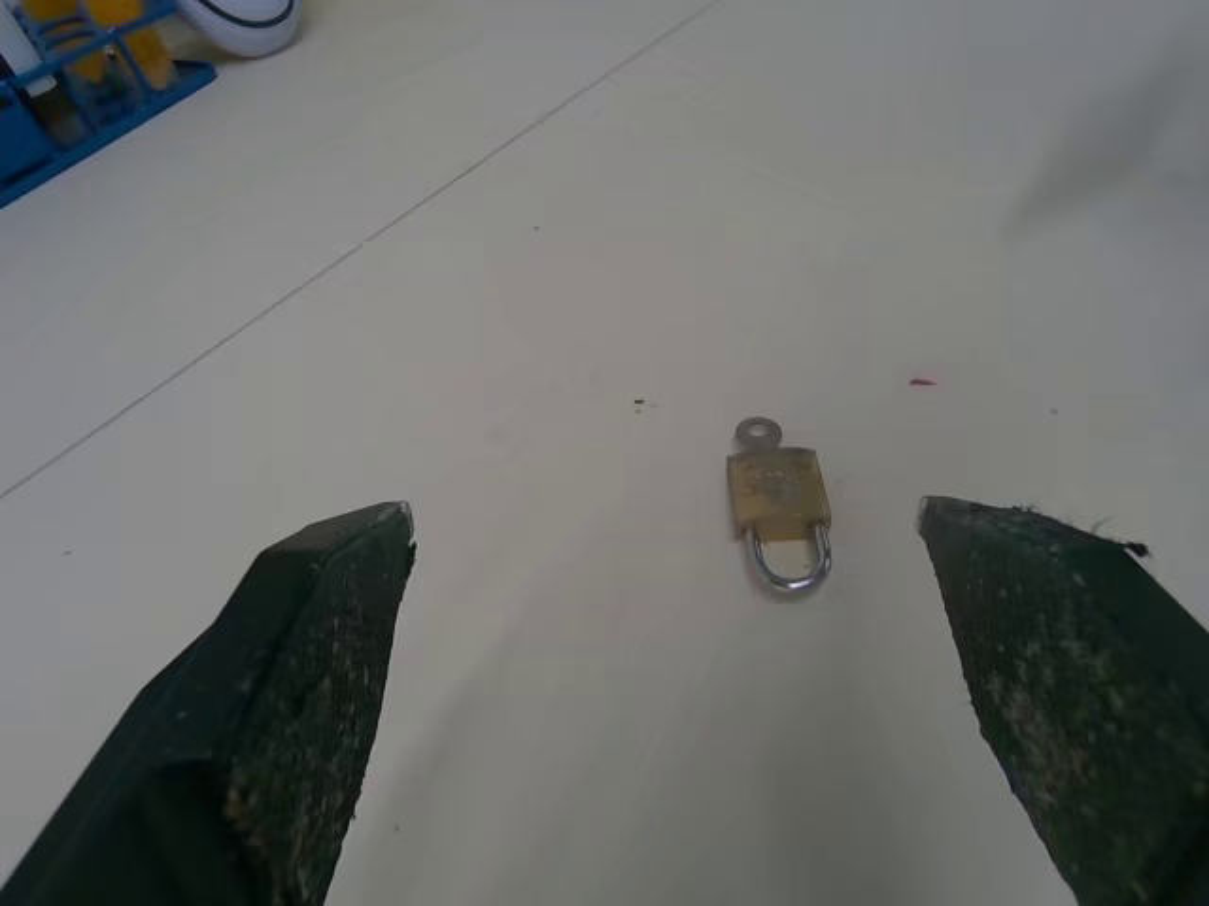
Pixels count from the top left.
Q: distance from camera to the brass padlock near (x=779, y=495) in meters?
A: 0.18
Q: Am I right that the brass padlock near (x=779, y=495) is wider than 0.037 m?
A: no
